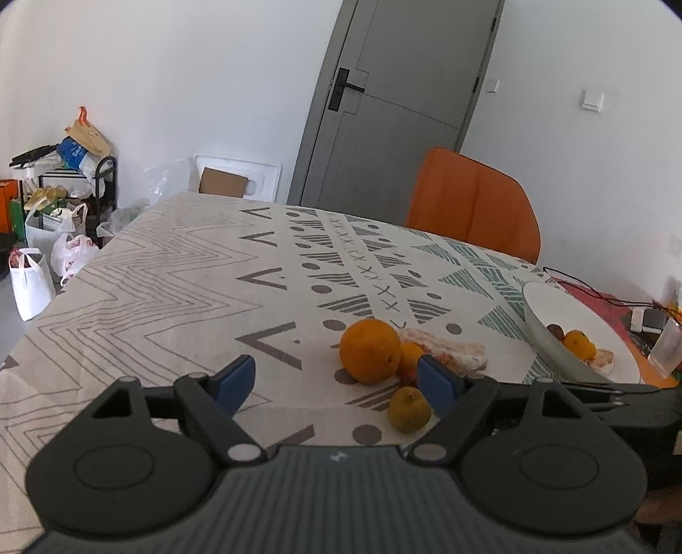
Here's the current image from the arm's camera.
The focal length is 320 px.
[request] How far is the point at (243,113) from me, looking through this camera?
a: 80.8 centimeters
b: 48.0 centimeters
c: 228.9 centimeters
d: 136.0 centimeters
[reply] d
[request] What's the distance from my viewpoint to the point at (292,421)?
a: 16.6 centimeters
b: 48.7 centimeters
c: 28.4 centimeters
[reply] a
[request] Camera distance of the point at (119,57)?
a: 100.8 centimeters
b: 61.5 centimeters
[reply] a
[request] Which is closest to the camera between the point at (488,231) and the point at (349,301)?
a: the point at (349,301)
b: the point at (488,231)
[reply] a
